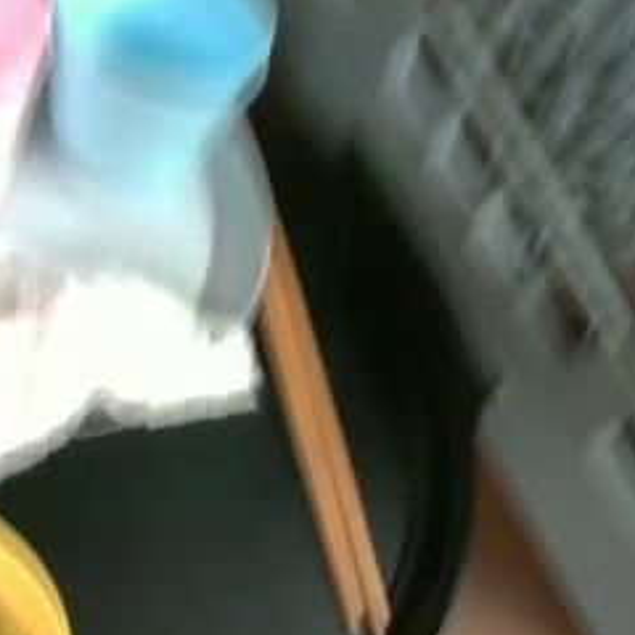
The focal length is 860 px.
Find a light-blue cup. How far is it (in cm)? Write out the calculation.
Pixel: (165, 33)
Opposite edges: (51, 80), (260, 80)
Size in pixels = 260 - 51 = 209 px
True size: about 7.4 cm
Distance = focal length * true size / size in pixels = 860 * 7.4 / 209 = 30.4 cm
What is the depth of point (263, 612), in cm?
35.0
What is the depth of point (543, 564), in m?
0.425
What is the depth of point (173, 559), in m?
0.340
